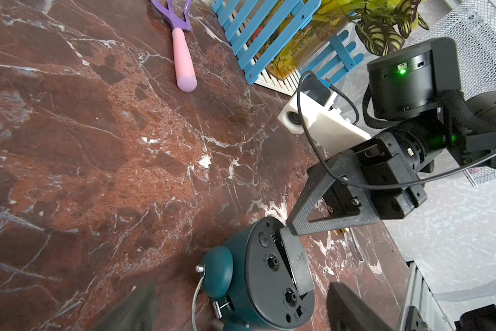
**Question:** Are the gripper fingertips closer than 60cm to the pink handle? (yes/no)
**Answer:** yes

